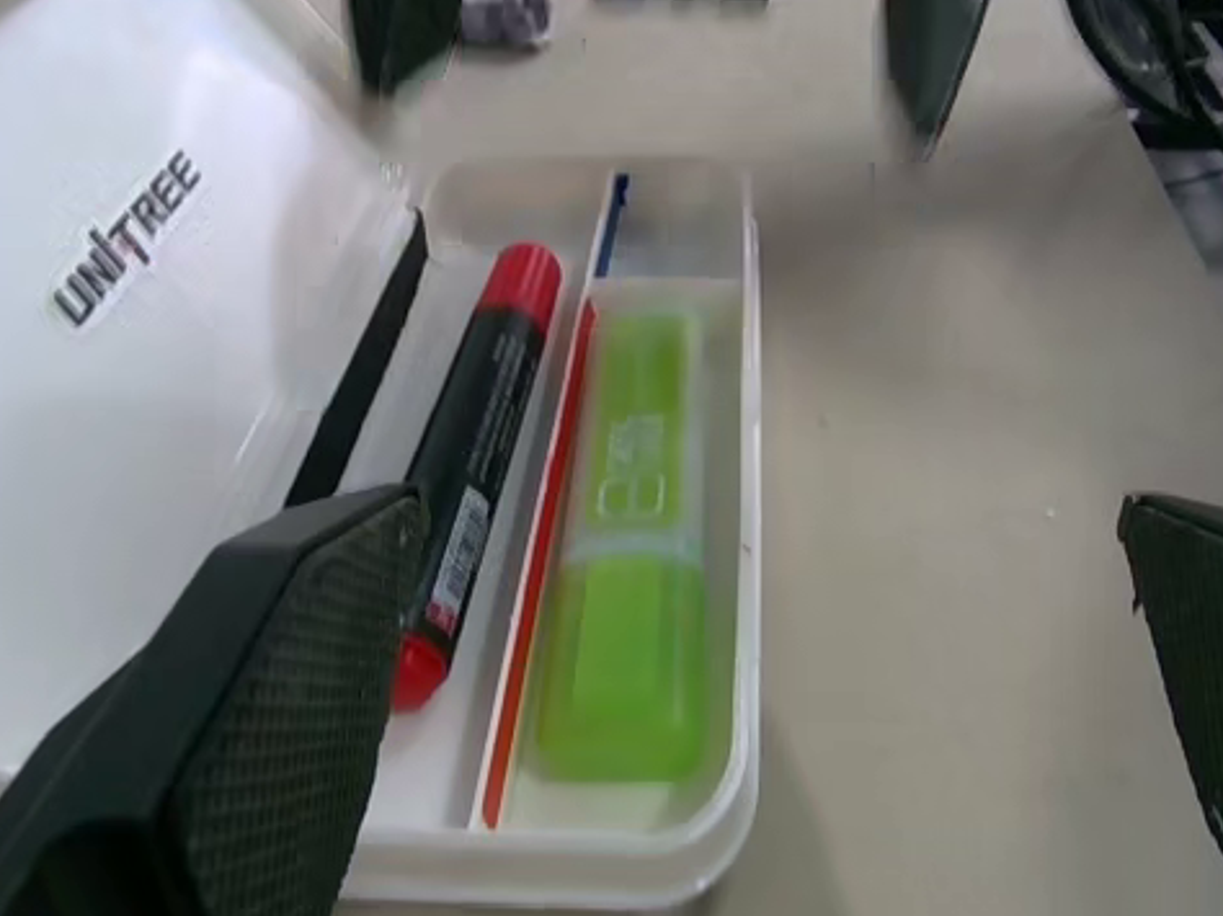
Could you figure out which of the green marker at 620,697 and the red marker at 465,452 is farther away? the red marker
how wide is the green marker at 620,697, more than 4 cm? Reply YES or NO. NO
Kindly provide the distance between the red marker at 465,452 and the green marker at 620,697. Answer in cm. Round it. 6 cm
